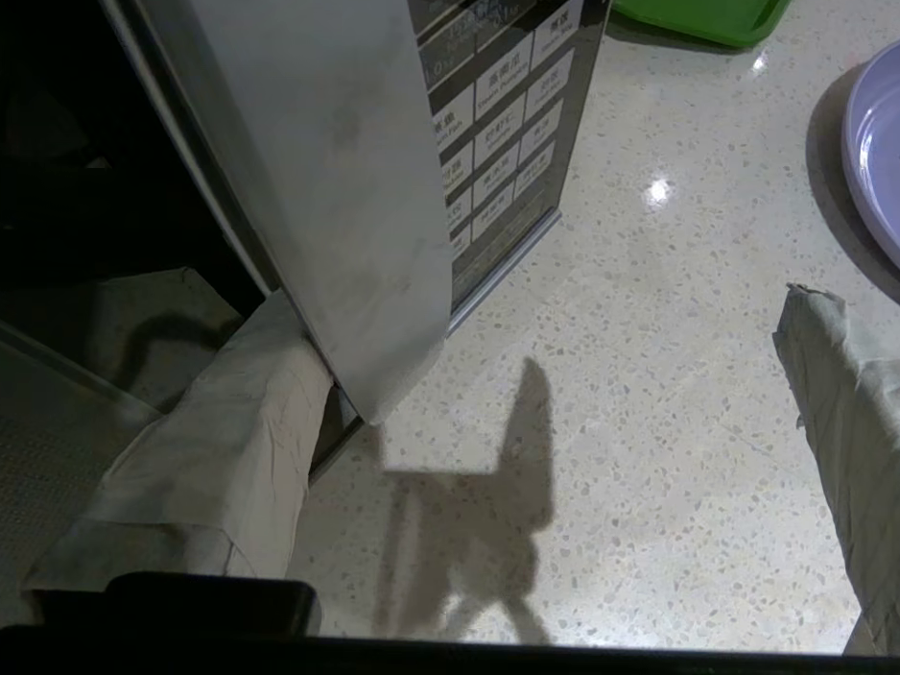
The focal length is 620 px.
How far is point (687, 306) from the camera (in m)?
0.304
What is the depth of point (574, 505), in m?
0.263
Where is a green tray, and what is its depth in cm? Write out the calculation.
Location: (726, 13)
Opposite edges: (624, 15), (781, 15)
Size in pixels = 781 − 624 = 157 px
Physical size ≈ 9.3 cm
Distance from the camera = focal length × physical size ÷ size in pixels = 620 × 9.3 ÷ 157 = 36.7 cm
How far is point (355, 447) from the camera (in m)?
0.263
